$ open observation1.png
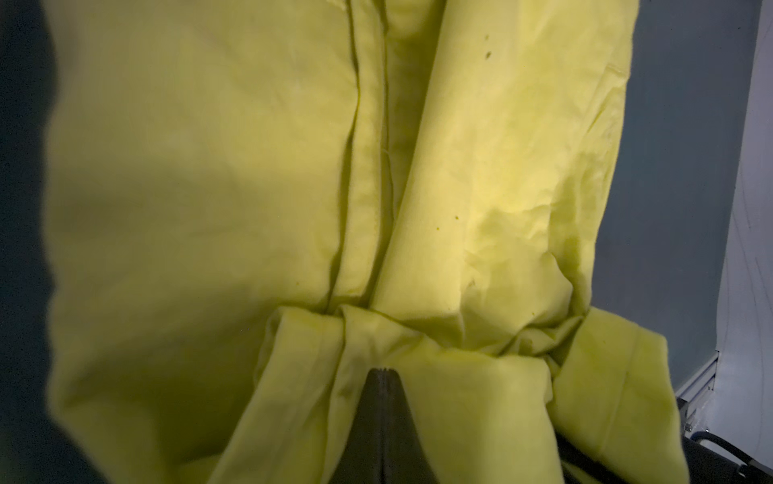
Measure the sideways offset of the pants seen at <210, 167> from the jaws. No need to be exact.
For the pants seen at <210, 167>: 53 mm left.
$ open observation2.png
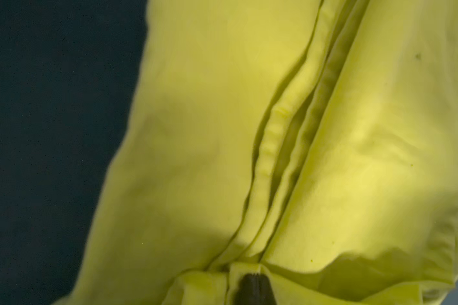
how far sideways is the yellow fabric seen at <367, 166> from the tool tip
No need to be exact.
I'd say 55 mm right.
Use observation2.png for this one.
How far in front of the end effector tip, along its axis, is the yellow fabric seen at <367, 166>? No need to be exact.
The yellow fabric seen at <367, 166>: 33 mm.
